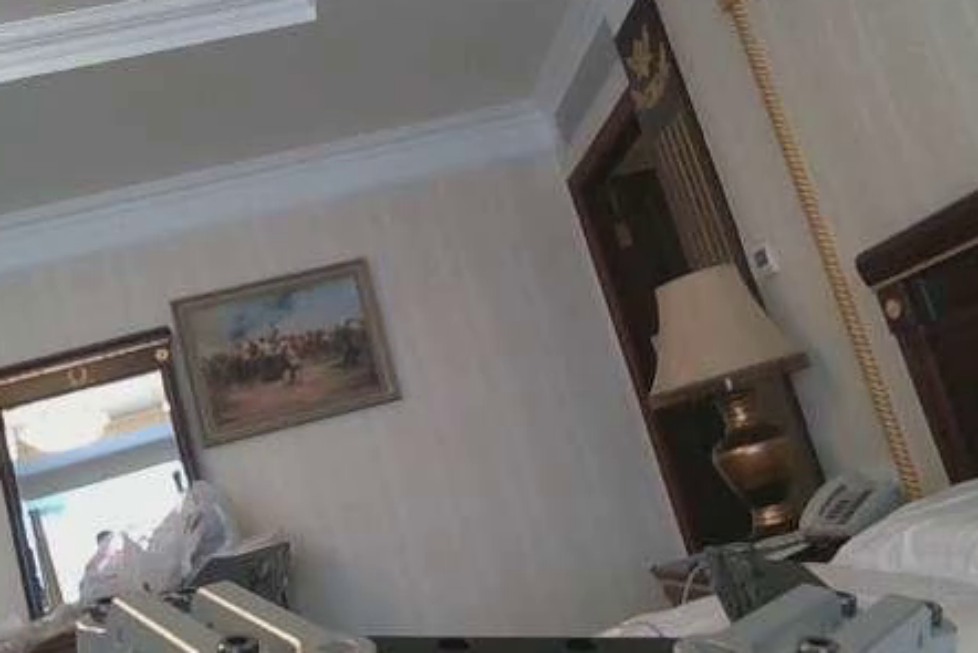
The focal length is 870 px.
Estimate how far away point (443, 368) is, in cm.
357.4
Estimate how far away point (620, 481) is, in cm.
357.3
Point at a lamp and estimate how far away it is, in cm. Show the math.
Position in the image: (718, 344)
Edges: (657, 289), (793, 464)
Size in the image = sqrt((793 - 657)^2 + (464 - 289)^2) = 222 px
Real size: about 58.5 cm
Distance from the camera = focal length * real size / size in the image = 870 * 58.5 / 222 = 229.3 cm
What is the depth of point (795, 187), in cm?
219.4
